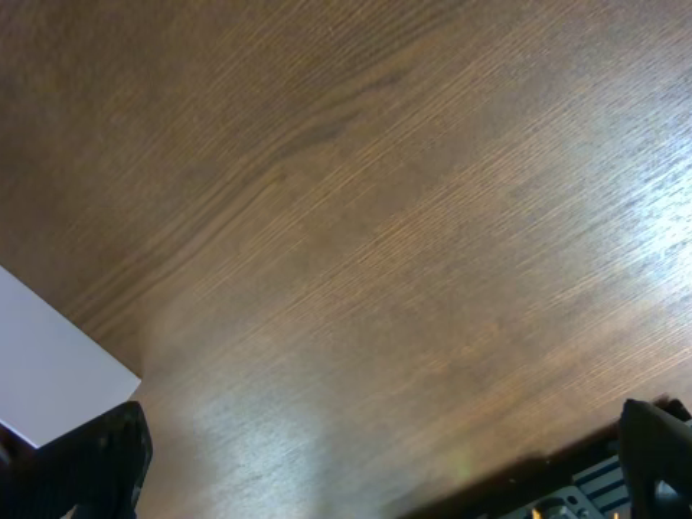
the spot at (x=97, y=496) camera range	83 mm
the spot at (x=467, y=388) observed depth	361 mm
lens-to-spot at (x=342, y=397) distance	378 mm
nearest pick (the spot at (x=55, y=405), the spot at (x=573, y=124))	The spot at (x=573, y=124)
